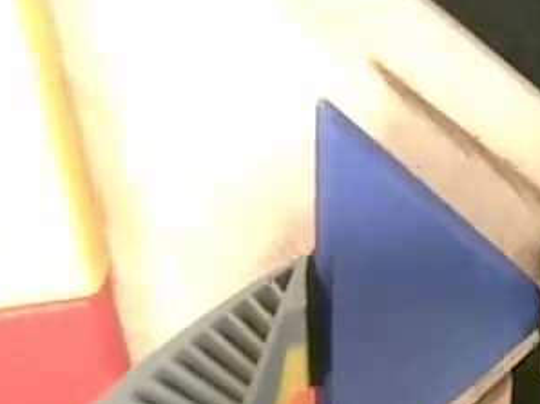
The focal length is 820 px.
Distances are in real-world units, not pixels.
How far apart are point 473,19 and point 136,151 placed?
0.054 metres

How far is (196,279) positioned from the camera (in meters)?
0.136

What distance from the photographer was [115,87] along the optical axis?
0.396ft

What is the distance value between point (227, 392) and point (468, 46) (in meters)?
0.058

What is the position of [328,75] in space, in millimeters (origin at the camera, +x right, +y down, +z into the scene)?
(9, -19, 120)

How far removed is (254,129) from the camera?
12.4cm

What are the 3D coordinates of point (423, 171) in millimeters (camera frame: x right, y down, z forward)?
(24, -5, 127)

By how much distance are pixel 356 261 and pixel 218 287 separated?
0.090 feet

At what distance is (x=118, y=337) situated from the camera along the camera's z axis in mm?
138

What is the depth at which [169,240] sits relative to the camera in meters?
0.132

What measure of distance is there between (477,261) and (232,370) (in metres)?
0.039

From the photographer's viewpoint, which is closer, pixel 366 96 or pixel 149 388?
pixel 149 388

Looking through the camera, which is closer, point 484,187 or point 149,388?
point 149,388

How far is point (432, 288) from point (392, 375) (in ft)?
0.052

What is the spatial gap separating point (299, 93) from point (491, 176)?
0.033 metres

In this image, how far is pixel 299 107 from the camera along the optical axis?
12.2 centimetres

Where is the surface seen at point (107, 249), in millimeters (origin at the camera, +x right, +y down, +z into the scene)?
(-25, 7, 132)

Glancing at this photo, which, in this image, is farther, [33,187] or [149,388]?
[33,187]

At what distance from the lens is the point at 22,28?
11.4cm

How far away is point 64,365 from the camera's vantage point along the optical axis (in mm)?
135

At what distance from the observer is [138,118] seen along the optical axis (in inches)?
4.83
